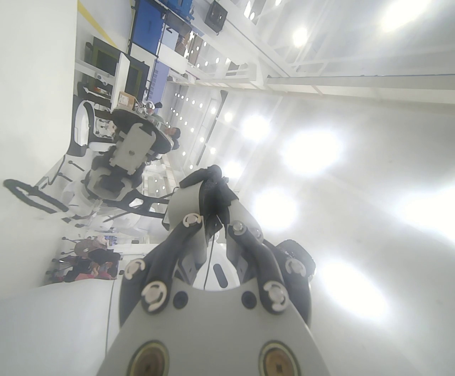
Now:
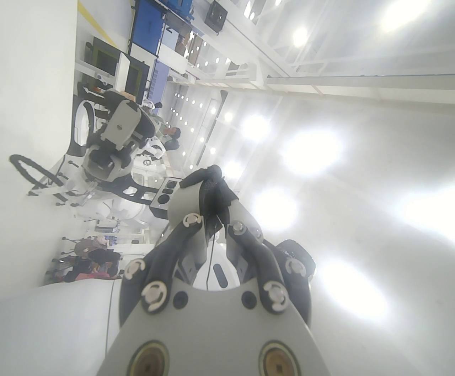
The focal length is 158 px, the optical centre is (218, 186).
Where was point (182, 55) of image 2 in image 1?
[182, 55]
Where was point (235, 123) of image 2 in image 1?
[235, 123]
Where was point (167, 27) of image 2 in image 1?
[167, 27]
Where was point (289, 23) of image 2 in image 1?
[289, 23]
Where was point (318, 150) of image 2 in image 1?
[318, 150]
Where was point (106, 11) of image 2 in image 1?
[106, 11]
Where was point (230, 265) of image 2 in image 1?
[230, 265]
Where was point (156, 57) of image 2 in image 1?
[156, 57]
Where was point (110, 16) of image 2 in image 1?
[110, 16]
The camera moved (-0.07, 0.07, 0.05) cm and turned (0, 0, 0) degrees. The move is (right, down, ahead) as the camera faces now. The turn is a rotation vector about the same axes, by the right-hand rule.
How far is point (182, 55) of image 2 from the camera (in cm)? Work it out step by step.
Same point in image 1: (182, 55)
Lens distortion: small
With the camera's turn undone = (182, 55) rotated by (0, 0, 0) degrees = (182, 55)
Shift in x = 182 - 182 = 0 px, too small to triangulate
Estimated depth ≈ 550.9 cm
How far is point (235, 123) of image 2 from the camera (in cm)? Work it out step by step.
Same point in image 1: (235, 123)
Lens distortion: small
With the camera's turn undone = (235, 123) rotated by (0, 0, 0) degrees = (235, 123)
Shift in x = 235 - 235 = 0 px, too small to triangulate
Estimated depth ≈ 569.2 cm
